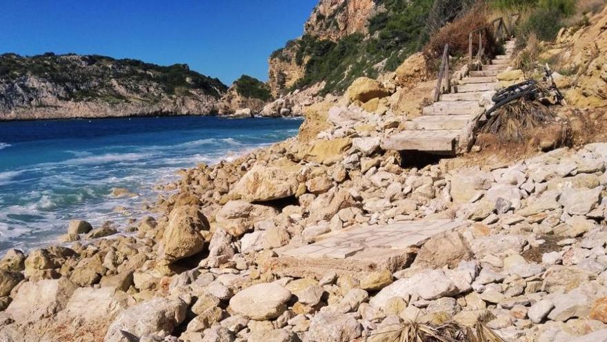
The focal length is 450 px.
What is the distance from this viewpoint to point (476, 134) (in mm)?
7047

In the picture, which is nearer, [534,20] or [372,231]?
[372,231]

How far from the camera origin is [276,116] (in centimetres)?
7050

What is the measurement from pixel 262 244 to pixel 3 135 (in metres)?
52.1

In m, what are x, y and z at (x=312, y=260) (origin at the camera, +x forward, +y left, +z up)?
(4.79, -0.09, -0.95)

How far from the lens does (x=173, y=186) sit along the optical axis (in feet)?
45.9

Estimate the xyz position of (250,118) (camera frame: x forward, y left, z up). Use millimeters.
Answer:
(69688, 8242, 8083)

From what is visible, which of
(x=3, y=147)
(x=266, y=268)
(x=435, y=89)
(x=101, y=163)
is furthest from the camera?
(x=3, y=147)

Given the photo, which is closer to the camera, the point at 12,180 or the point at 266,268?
the point at 266,268

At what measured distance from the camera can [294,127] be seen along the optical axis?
139ft

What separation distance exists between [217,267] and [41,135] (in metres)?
46.1

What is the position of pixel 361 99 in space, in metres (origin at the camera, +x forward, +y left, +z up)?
(11.78, -1.50, 1.85)

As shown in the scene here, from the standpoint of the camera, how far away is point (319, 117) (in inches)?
484

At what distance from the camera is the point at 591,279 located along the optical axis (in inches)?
133

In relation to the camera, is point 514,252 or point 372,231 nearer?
point 514,252

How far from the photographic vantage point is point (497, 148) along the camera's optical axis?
6754 millimetres

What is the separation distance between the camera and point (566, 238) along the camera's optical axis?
13.8ft

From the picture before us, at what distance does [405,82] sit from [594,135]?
626 centimetres

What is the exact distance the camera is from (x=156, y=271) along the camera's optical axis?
255 inches

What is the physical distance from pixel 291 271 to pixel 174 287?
1.61m

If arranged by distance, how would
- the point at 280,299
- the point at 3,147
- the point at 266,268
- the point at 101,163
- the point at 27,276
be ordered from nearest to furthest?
1. the point at 280,299
2. the point at 266,268
3. the point at 27,276
4. the point at 101,163
5. the point at 3,147

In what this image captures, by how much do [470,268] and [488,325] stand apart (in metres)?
0.77

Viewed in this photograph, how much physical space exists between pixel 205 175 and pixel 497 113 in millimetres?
9735
